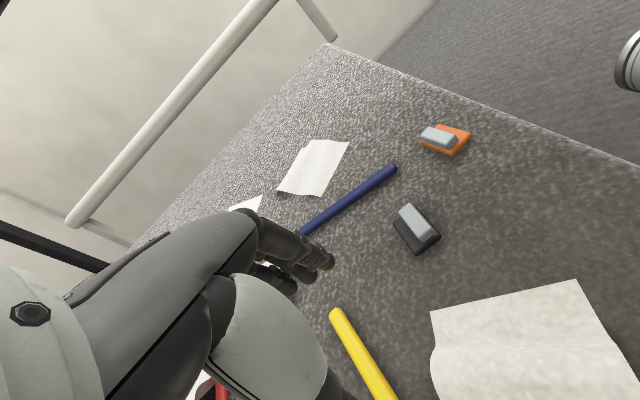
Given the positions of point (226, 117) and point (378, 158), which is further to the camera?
point (226, 117)

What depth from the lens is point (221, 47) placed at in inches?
32.03

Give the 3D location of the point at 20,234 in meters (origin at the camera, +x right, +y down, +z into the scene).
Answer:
(-1.149, 0.132, 1.165)

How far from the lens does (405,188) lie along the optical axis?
12.04 inches

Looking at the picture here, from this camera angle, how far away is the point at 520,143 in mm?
249

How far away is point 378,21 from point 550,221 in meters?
2.238

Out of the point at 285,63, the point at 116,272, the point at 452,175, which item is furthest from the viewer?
the point at 285,63

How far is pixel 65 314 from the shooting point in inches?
1.72

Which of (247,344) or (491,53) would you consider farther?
(491,53)

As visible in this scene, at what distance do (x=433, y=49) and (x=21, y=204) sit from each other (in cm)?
282.1

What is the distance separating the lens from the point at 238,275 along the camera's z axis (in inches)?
3.16

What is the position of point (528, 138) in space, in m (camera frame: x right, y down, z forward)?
(0.169, -0.050, 0.247)

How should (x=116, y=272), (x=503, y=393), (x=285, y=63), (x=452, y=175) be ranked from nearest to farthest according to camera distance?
(x=116, y=272) < (x=503, y=393) < (x=452, y=175) < (x=285, y=63)

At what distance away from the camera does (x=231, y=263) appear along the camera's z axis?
8.4 cm

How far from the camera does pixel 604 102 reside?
0.974 meters

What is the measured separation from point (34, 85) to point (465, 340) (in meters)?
2.439

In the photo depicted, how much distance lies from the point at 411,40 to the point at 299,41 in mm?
744

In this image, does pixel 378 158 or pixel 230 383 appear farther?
pixel 378 158

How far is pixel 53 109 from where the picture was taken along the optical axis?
5.996 ft

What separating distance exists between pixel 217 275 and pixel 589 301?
202mm

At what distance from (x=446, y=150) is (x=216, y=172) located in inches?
23.22

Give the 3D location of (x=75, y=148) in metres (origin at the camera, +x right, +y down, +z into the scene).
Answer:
(-1.587, -0.334, 1.972)

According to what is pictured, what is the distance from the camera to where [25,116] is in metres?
1.808
